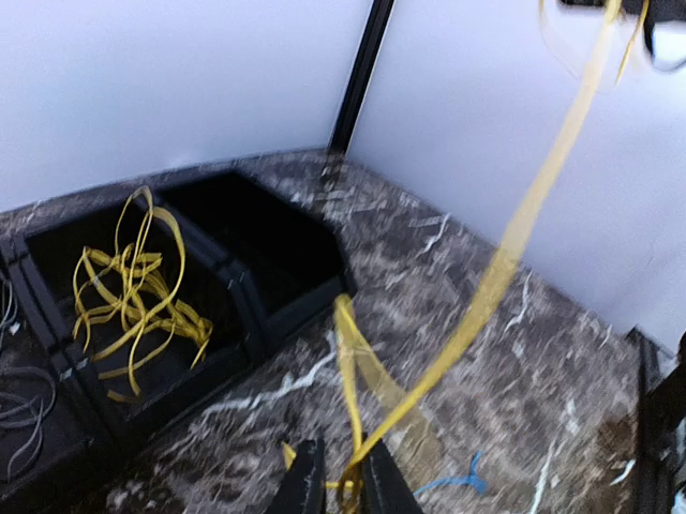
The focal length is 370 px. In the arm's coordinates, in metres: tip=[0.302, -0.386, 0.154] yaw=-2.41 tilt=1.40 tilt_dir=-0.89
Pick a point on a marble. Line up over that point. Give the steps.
Marble: at (539, 395)
Spot straight below the gripper: below the picture
Error right in the picture ~ 0.256 m
Error up in the picture ~ 0.142 m
Picture right, in the arm's axes = (cos(yaw), sin(yaw)) = (cos(-2.41), sin(-2.41)) = (-0.744, -0.668)
Picture up, in the arm's axes = (-sin(yaw), cos(yaw)) = (0.668, -0.744)
Move = error right * picture right + error up * picture up = 0.256 * (-0.744, -0.668) + 0.142 * (0.668, -0.744) = (-0.096, -0.277) m
Goal = tip + move = (0.302, -0.386) + (-0.096, -0.277) = (0.206, -0.663) m
Length of the move = sqrt((-0.096)**2 + (-0.277)**2) = 0.293 m
Lined up before the move (within 0.02 m)? 0.293 >= 0.02, so no
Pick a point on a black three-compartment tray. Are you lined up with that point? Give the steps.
Black three-compartment tray: at (268, 268)
Spot straight below the gripper: below the picture
Error right in the picture ~ -0.038 m
Error up in the picture ~ 0.259 m
Picture right, in the arm's axes = (cos(yaw), sin(yaw)) = (cos(-2.41), sin(-2.41)) = (-0.744, -0.668)
Picture up, in the arm's axes = (-sin(yaw), cos(yaw)) = (0.668, -0.744)
Move = error right * picture right + error up * picture up = -0.038 * (-0.744, -0.668) + 0.259 * (0.668, -0.744) = (0.201, -0.167) m
Goal = tip + move = (0.302, -0.386) + (0.201, -0.167) = (0.503, -0.553) m
Length of the move = sqrt(0.201**2 + (-0.167)**2) = 0.261 m
Lined up (within 0.02 m)? 0.261 >= 0.02, so no
